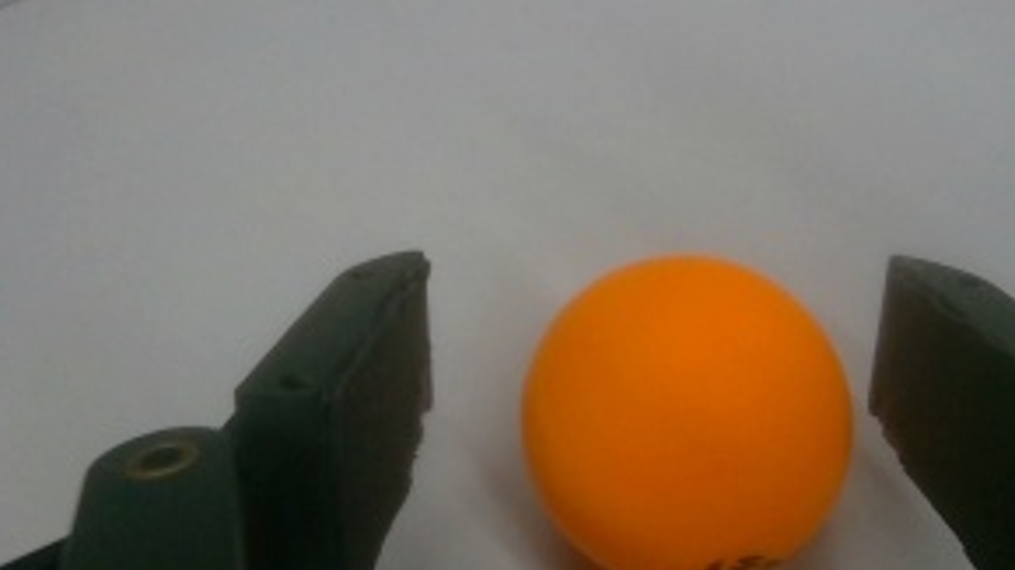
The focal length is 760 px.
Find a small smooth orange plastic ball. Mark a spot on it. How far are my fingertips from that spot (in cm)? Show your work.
Where the fingertips would meet: pixel (643, 296), depth ~ 11.2 cm
Small smooth orange plastic ball: pixel (684, 396), depth ~ 8.2 cm
Forward = object depth - fingertip depth = 8.2 - 11.2 = -3.0 cm
Right of the fingertips ~ 0.2 cm
Down from the fingertips ~ 0.9 cm
Total distance = sqrt(forward**2 + right**2 + down**2) = sqrt((-3.0)**2 + 0.2**2 + 0.9**2) = 3.1 cm
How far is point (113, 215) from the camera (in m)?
0.142
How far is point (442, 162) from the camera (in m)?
0.147
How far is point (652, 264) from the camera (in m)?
0.093
